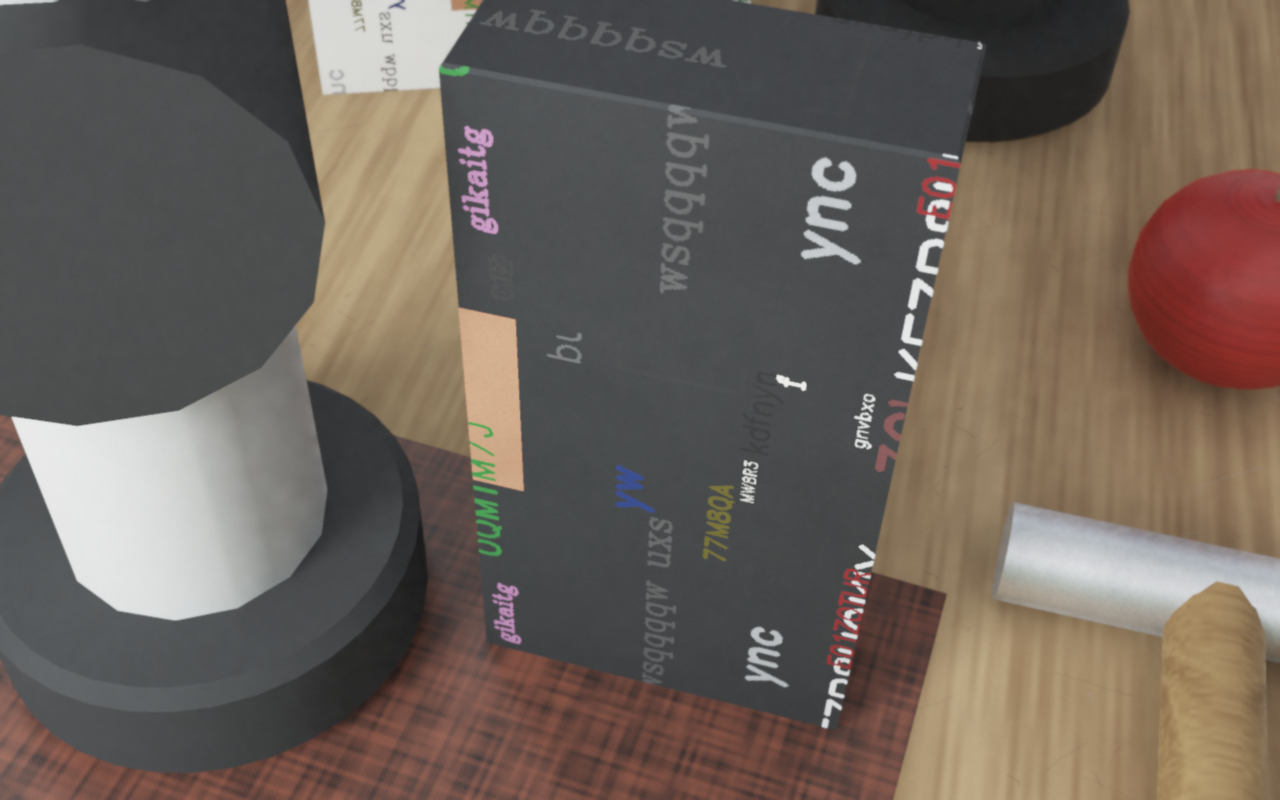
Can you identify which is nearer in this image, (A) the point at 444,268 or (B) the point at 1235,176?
(B) the point at 1235,176

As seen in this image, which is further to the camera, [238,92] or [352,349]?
[352,349]

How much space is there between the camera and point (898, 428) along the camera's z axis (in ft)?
0.994

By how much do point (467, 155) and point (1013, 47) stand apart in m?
0.313

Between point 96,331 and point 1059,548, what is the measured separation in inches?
9.61

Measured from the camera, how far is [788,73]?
0.890ft

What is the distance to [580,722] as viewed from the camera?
0.385 metres

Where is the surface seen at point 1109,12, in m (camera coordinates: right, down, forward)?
(0.171, -0.141, 0.555)

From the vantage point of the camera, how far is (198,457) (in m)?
0.325

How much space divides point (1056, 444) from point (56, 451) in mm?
281

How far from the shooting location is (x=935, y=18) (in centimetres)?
55.0

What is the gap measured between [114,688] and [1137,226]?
364 millimetres

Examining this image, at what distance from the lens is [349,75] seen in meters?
0.562

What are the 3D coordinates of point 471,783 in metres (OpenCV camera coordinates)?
(-0.041, 0.094, 0.372)

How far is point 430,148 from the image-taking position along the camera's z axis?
0.547 metres

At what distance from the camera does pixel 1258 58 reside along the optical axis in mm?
600

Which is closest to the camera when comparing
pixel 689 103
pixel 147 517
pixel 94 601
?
pixel 689 103
